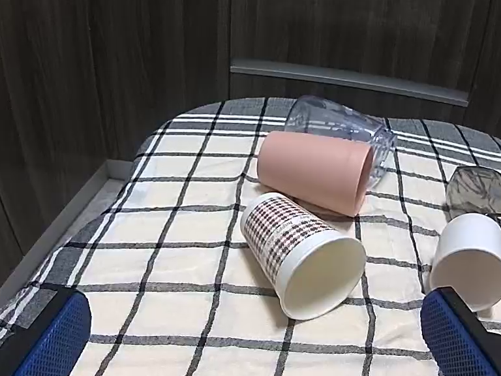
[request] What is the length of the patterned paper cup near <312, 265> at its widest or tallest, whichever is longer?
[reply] 10.3 cm, roughly.
